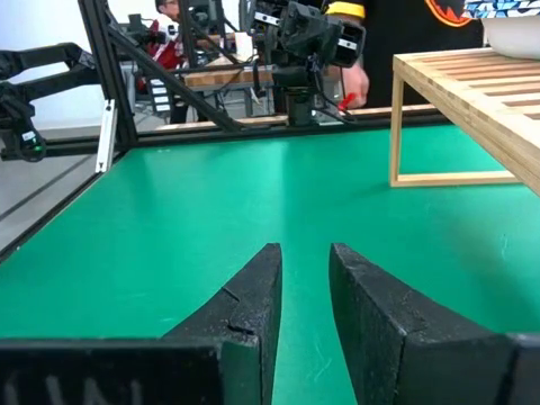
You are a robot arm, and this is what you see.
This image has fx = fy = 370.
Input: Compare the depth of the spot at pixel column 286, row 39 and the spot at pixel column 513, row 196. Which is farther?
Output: The spot at pixel column 286, row 39.
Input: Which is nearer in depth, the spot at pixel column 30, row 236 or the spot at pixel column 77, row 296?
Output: The spot at pixel column 77, row 296.
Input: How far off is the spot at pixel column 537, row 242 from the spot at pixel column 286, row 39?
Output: About 39.5 centimeters.
